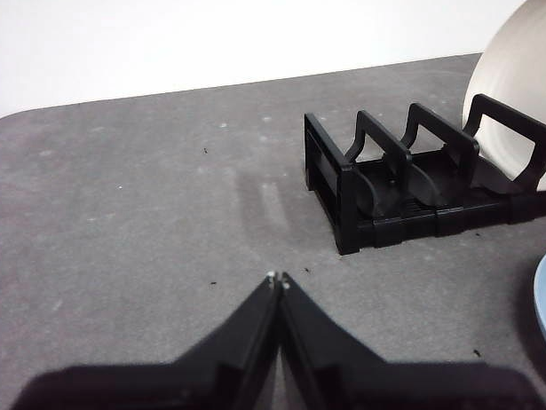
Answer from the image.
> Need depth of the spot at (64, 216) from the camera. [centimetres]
40.3 cm
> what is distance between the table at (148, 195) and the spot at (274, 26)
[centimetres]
44.0 cm
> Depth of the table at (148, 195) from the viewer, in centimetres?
42.5 cm
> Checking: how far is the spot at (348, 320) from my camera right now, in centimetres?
26.6 cm
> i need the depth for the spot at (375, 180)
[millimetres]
378 mm
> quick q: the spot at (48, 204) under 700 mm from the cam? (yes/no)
yes
